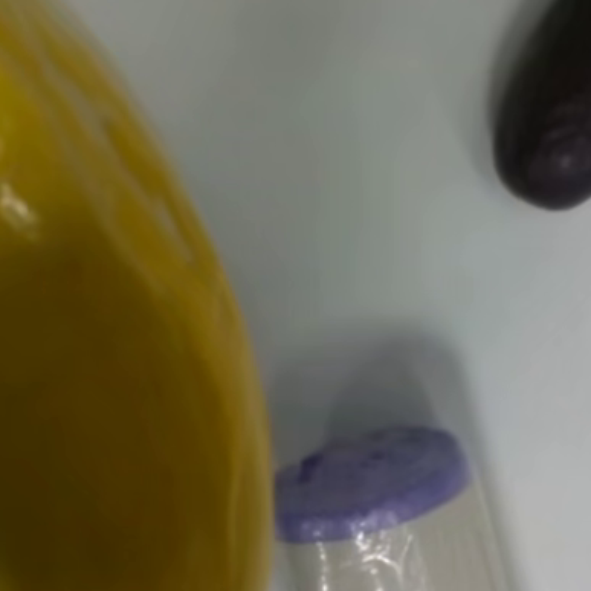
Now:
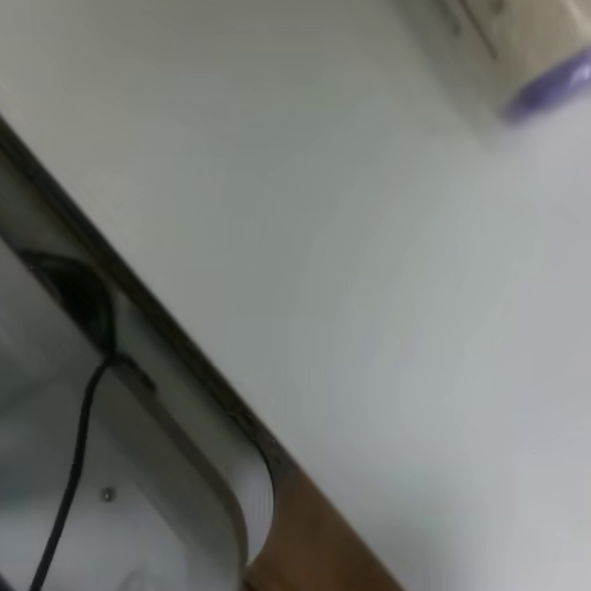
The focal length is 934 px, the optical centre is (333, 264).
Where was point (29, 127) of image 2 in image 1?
out of view
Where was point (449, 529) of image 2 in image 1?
out of view
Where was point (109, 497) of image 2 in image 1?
out of view
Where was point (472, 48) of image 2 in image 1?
out of view
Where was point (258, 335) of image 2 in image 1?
out of view
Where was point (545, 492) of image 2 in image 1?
out of view
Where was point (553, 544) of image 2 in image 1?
out of view
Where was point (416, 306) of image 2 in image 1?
out of view
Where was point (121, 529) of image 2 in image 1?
out of view
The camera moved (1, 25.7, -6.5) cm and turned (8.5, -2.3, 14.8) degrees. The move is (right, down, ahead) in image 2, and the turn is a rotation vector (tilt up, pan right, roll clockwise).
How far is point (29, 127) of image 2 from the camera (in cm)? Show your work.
Same point in image 1: out of view, so can't triangulate
Estimated depth ≈ 36.7 cm
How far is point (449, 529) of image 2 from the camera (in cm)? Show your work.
Same point in image 1: out of view, so can't triangulate
Estimated depth ≈ 36.2 cm
